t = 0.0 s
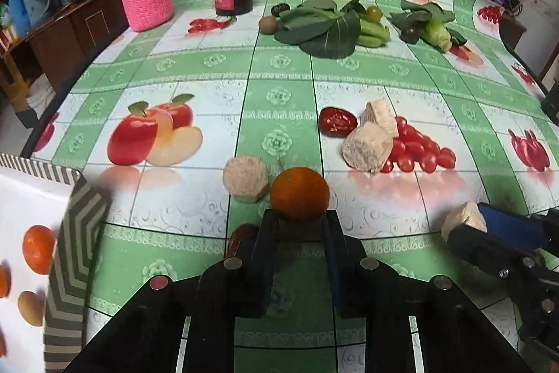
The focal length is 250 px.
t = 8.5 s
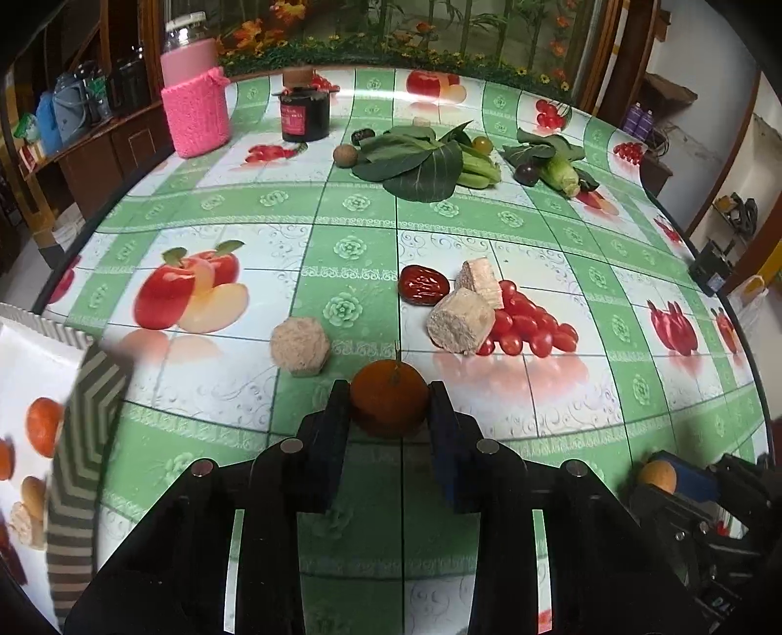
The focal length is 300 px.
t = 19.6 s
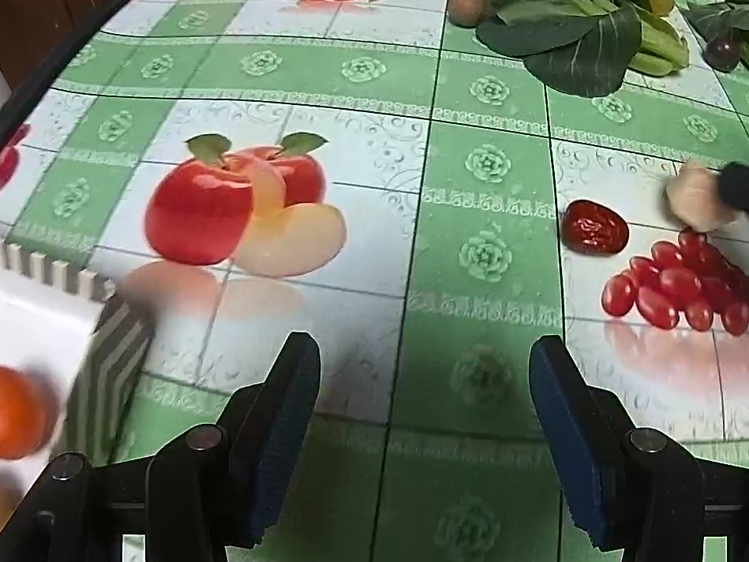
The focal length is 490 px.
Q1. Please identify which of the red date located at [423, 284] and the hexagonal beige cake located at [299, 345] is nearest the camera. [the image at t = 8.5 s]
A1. The hexagonal beige cake sits closer.

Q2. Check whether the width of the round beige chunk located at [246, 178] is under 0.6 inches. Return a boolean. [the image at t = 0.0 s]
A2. False

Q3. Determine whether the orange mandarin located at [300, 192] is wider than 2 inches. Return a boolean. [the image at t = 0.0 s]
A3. False

